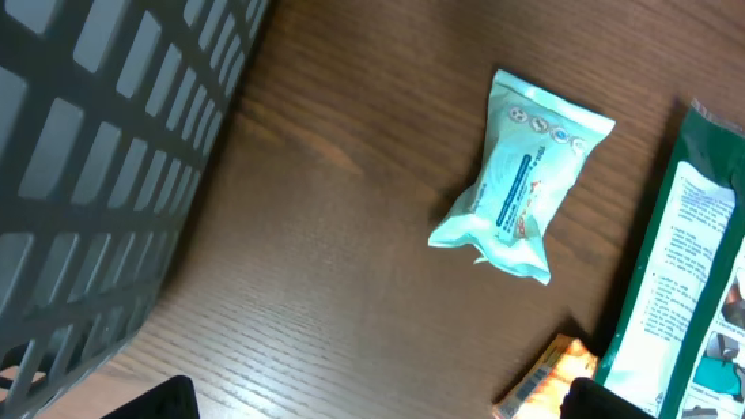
side-to-side offset of the grey basket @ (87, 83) from fingertips
(in cm) Tell me briefly.
Something like 7.6 centimeters to the left.

side-to-side offset of the teal packet @ (545, 133) from fingertips
(in cm) Tell me briefly.
Something like 10.9 centimeters to the right.

How far does the TCP still need to travel forward to reach the level of the teal packet @ (545, 133), in cm? Tell me briefly.
Around 21.6 centimeters forward.

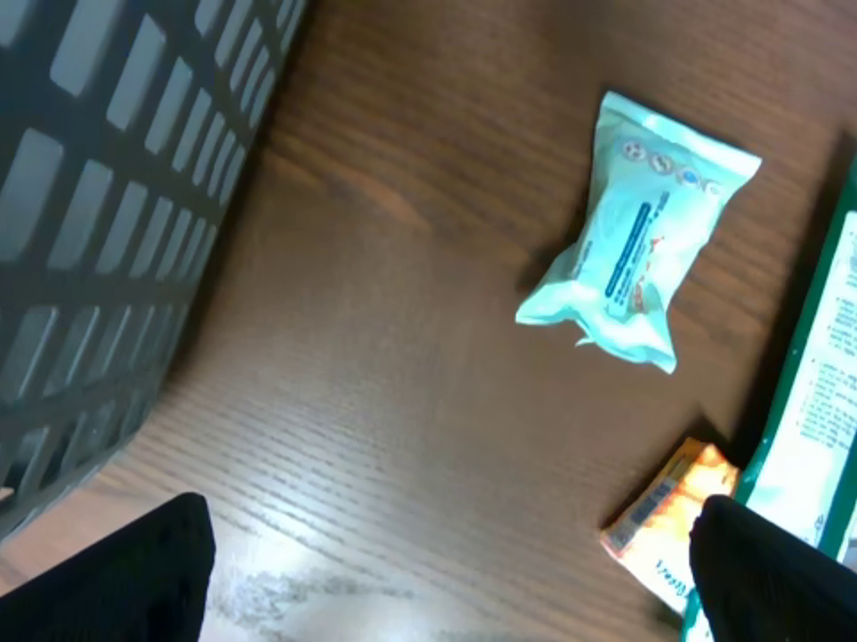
side-to-side offset of the wipes packet @ (670, 175) from fingertips
(in cm) Tell me briefly.
Something like 10.9 centimeters to the right.

side-to-side offset of the grey basket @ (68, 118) from fingertips
(in cm) Tell me briefly.
Something like 7.6 centimeters to the left.

How far does the TCP still need to travel forward to reach the level of the wipes packet @ (670, 175), in cm? Tell me briefly.
Around 21.6 centimeters forward.

